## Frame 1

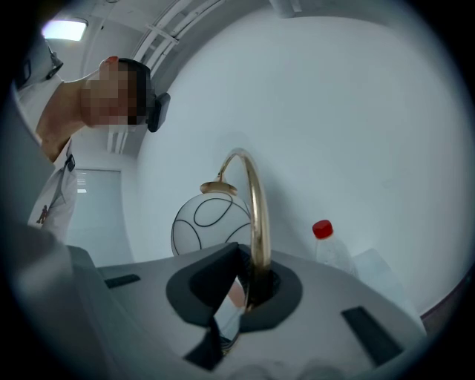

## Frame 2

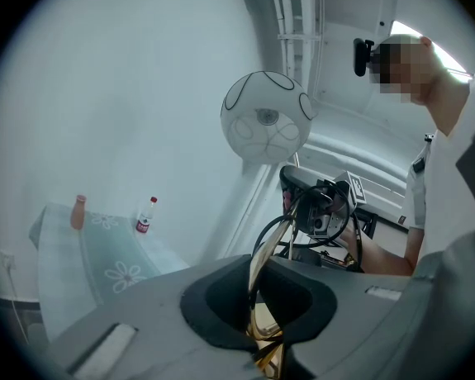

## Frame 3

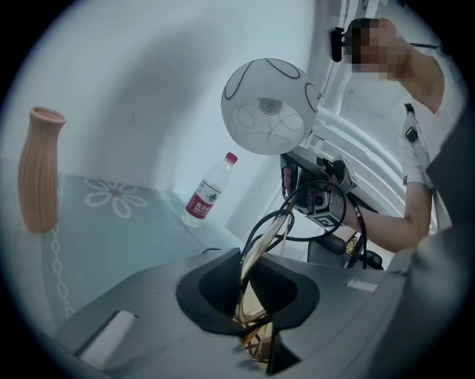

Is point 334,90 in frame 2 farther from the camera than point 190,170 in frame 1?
Yes

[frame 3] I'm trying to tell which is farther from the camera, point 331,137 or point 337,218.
Point 331,137

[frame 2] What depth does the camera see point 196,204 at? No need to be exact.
118 cm

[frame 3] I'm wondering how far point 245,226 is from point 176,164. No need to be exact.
110 cm

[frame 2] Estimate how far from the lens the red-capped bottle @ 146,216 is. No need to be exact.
56 cm

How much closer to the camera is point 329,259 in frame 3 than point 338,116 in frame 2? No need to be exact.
67 cm

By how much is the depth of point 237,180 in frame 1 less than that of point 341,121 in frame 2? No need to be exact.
97 cm

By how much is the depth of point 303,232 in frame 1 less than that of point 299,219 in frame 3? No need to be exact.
87 cm

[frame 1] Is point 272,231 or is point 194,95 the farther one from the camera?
Point 194,95

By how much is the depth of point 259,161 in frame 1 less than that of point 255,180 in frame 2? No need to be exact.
112 cm

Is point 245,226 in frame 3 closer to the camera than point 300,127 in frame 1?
No

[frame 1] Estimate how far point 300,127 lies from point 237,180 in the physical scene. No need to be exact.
30 cm

